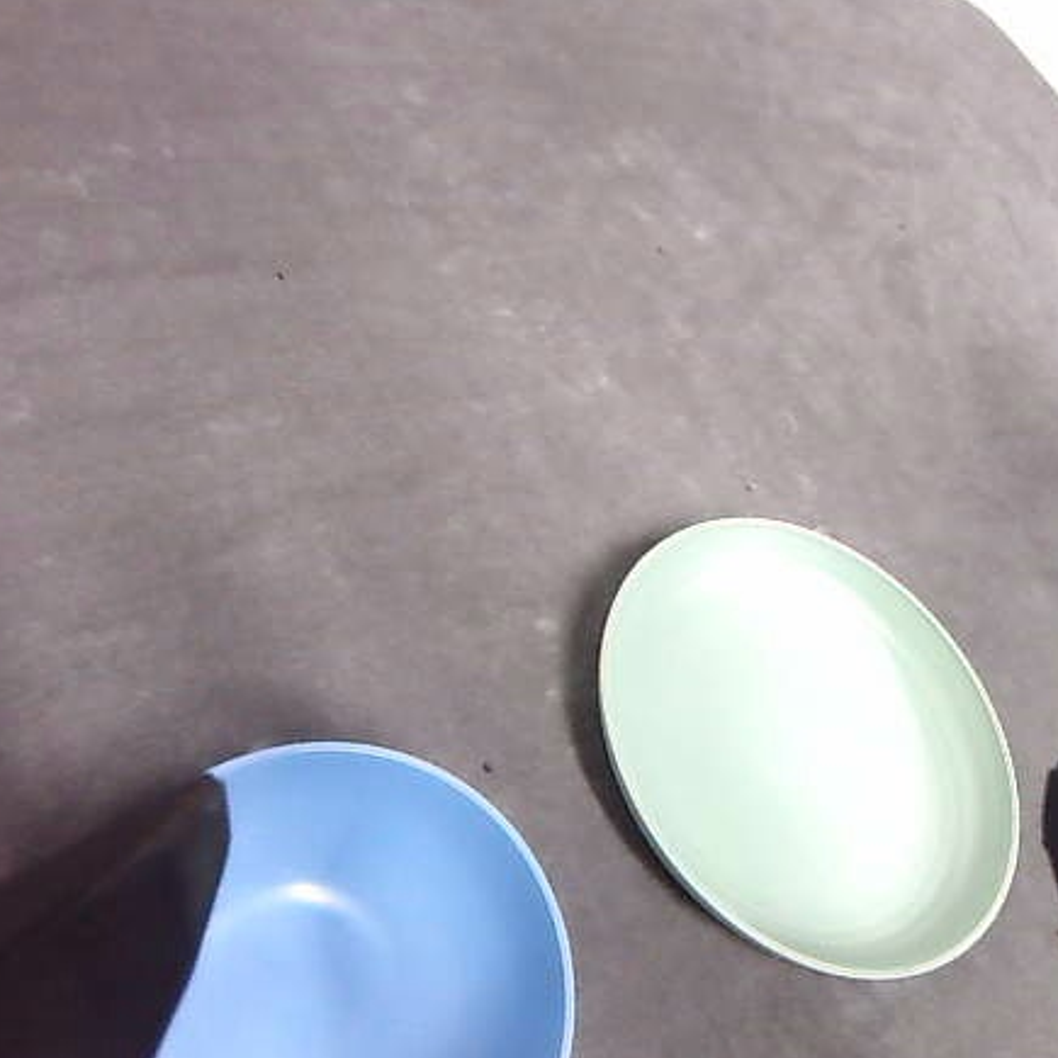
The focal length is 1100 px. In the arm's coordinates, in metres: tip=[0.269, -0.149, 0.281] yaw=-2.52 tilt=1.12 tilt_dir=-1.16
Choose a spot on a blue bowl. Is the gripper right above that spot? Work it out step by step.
Blue bowl: pixel (383, 964)
Spot straight below the gripper: below the image
Gap right in the image ≈ 0.017 m
Gap up in the image ≈ 0.069 m
Image right, in the arm's axes = (cos(yaw), sin(yaw)) = (cos(-2.52), sin(-2.52)) = (-0.813, -0.582)
Image up, in the arm's axes = (-sin(yaw), cos(yaw)) = (0.582, -0.813)
Move = gap right × image right + gap up × image up = 0.017 × (-0.813, -0.582) + 0.069 × (0.582, -0.813) = (0.026, -0.066) m
Target = tip + move = (0.269, -0.149) + (0.026, -0.066) = (0.295, -0.215) m
Distance to move = √(0.026² + (-0.066)²) = 0.071 m
Lined up (within 0.02 m)? 0.071 ≥ 0.02, so no
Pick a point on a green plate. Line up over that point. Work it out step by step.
Green plate: pixel (808, 750)
Spot straight below the gripper: below the image
Gap right in the image ≈ 0.182 m
Gap up in the image ≈ 0.181 m
Image right, in the arm's axes = (cos(yaw), sin(yaw)) = (cos(-2.52), sin(-2.52)) = (-0.813, -0.582)
Image up, in the arm's axes = (-sin(yaw), cos(yaw)) = (0.582, -0.813)
Move = gap right × image right + gap up × image up = 0.182 × (-0.813, -0.582) + 0.181 × (0.582, -0.813) = (-0.043, -0.253) m
Target = tip + move = (0.269, -0.149) + (-0.043, -0.253) = (0.226, -0.402) m
Distance to move = √((-0.043)² + (-0.253)²) = 0.257 m
Lined up before moving (within 0.02 m)? 0.257 ≥ 0.02, so no
